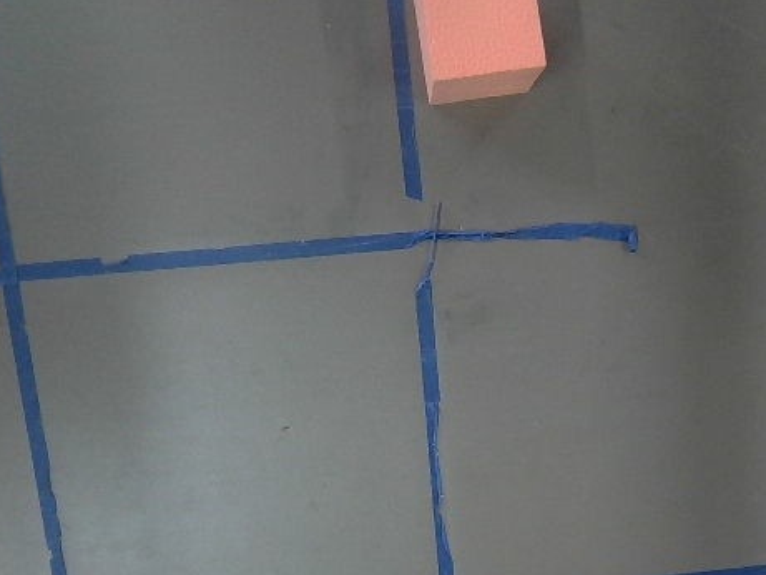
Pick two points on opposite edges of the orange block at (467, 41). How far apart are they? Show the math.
Actual span ≈ 6.2 cm
Edge pixels: (421, 48), (540, 32)
Apparent span = √((540 - 421)² + (48 - 32)²) = 120 px
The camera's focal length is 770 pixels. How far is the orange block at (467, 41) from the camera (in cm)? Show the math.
Distance = focal length · actual span / apparent span = 770 · 6.2 / 120 = 39.8 cm
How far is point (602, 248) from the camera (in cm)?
48.0
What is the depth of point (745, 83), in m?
0.469
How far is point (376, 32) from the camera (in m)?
0.451
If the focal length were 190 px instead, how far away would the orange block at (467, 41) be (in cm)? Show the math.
Distance = focal length · actual span / apparent span = 190 · 6.2 / 120 = 9.8 cm
